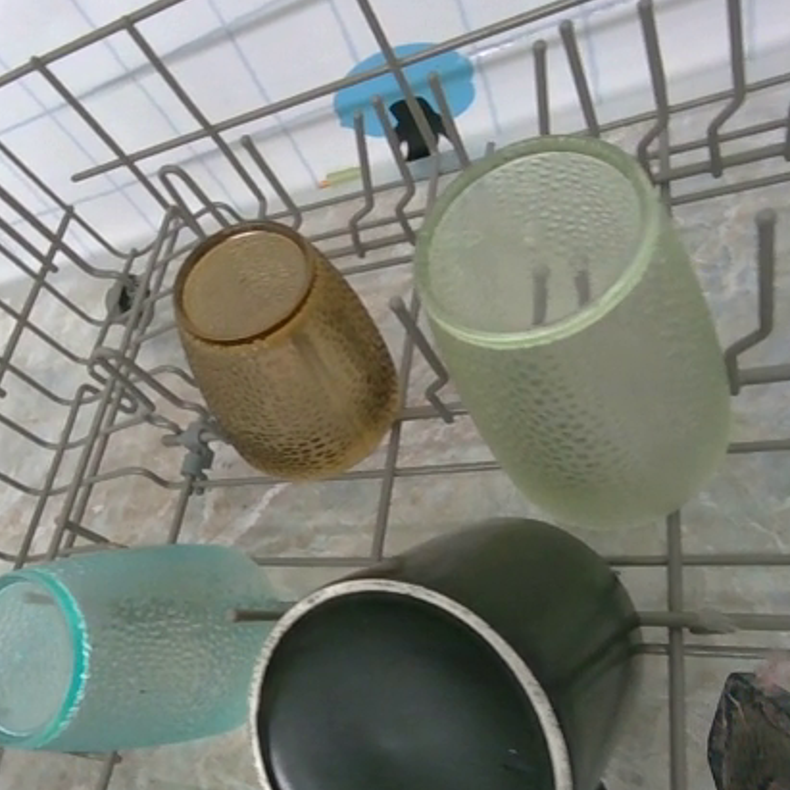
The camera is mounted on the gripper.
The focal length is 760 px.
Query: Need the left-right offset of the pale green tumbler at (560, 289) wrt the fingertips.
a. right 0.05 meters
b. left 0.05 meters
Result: a
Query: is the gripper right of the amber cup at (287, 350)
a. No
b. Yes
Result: b
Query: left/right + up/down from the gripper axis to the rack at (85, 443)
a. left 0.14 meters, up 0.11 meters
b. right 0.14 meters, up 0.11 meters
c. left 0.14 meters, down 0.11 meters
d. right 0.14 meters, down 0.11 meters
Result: c
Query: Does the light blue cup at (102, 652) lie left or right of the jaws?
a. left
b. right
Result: a
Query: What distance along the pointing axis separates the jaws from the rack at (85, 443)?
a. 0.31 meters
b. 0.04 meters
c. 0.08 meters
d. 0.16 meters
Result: a
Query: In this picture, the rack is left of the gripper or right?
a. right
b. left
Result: b
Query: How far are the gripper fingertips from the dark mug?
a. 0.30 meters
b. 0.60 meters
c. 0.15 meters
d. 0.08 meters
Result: d
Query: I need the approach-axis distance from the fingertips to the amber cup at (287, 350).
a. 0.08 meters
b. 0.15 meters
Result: b
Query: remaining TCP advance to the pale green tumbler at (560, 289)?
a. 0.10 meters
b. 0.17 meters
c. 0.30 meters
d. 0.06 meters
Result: a
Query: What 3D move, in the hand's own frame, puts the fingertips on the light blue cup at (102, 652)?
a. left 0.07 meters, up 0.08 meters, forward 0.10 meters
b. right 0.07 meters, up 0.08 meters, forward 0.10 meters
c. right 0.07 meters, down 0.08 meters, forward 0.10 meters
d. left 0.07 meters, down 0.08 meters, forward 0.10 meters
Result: d
